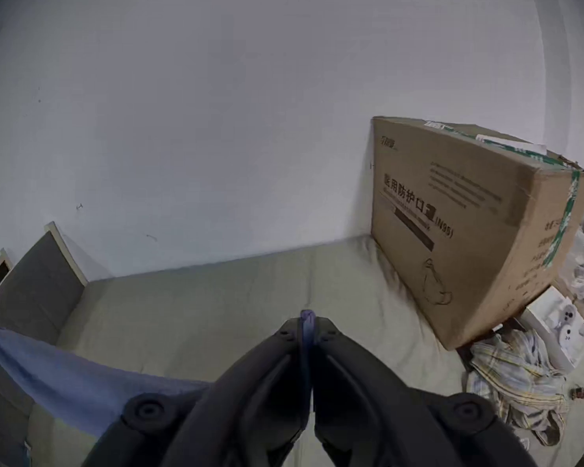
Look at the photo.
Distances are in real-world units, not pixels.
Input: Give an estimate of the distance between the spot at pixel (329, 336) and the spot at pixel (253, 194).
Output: approximately 0.743 metres
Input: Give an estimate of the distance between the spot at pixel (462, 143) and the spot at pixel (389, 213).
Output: approximately 0.413 metres
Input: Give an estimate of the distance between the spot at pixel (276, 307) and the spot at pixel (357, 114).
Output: approximately 0.695 metres
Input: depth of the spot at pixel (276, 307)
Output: approximately 0.668 metres
